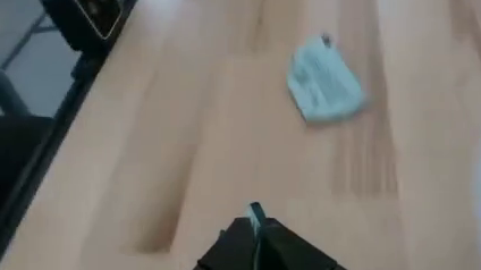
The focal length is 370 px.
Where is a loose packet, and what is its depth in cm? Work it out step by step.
Pixel: (323, 82)
Opposite edges: (294, 100), (346, 66)
Apparent size = sqrt((346 - 294)**2 + (100 - 66)**2) = 62 px
Real size ~ 3.5 cm
Distance from the camera = focal length * real size / apparent size = 370 * 3.5 / 62 = 20.9 cm
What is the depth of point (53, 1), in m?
0.24
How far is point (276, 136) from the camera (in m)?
0.19
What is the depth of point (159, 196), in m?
0.18
